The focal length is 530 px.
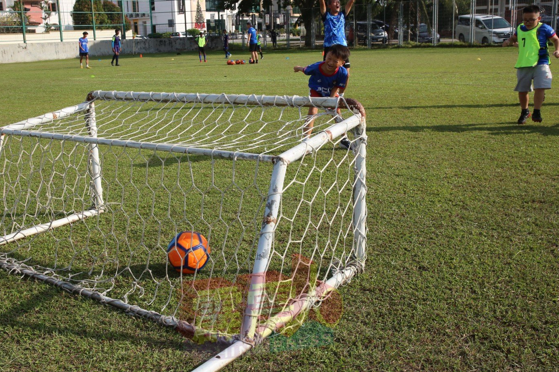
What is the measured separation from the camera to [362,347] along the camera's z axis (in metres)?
2.48

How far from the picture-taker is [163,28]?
6649cm

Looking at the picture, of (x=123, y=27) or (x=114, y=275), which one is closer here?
(x=114, y=275)

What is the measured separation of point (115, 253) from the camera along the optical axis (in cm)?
353

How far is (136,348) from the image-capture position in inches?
97.7

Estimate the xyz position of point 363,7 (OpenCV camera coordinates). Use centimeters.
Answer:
(521, -1118, 3298)

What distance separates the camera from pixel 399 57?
22.6 metres

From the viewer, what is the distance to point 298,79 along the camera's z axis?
1386 cm

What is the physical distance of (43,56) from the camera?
2997cm

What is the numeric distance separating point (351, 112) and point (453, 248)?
1.15 m

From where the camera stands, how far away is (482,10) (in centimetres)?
5118

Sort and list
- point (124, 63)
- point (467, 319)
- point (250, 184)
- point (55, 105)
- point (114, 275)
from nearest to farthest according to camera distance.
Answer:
point (467, 319), point (114, 275), point (250, 184), point (55, 105), point (124, 63)

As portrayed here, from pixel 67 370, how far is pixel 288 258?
5.02 ft

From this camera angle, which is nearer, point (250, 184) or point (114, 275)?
point (114, 275)

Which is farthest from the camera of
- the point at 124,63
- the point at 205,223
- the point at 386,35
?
the point at 386,35

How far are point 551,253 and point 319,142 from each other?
5.78ft

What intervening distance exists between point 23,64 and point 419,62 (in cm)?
2051

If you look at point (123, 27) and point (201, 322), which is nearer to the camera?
point (201, 322)

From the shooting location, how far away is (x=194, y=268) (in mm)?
3204

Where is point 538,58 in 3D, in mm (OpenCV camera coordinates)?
(3380, -1671, 7067)

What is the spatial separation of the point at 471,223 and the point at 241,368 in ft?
7.33

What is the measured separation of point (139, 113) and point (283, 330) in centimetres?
556

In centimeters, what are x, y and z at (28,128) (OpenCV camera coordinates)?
(-187, -43, 382)
